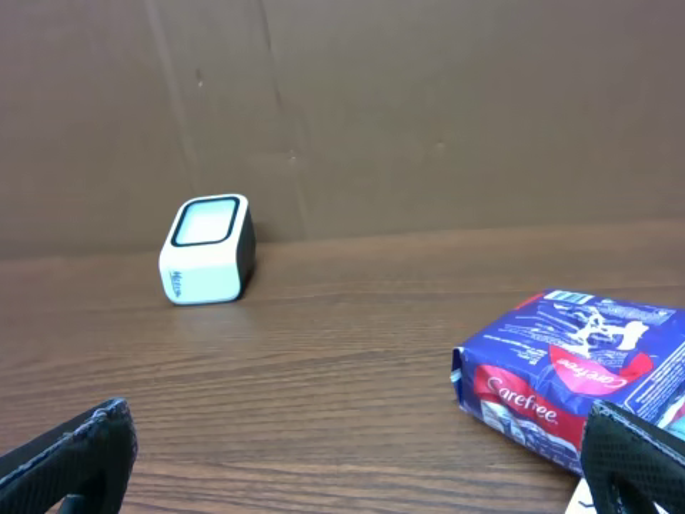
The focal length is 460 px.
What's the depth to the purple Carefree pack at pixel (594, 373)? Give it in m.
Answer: 0.254 m
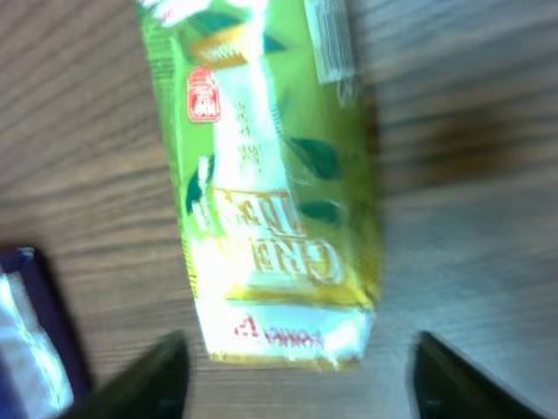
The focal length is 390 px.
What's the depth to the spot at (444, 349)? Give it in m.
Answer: 0.078 m
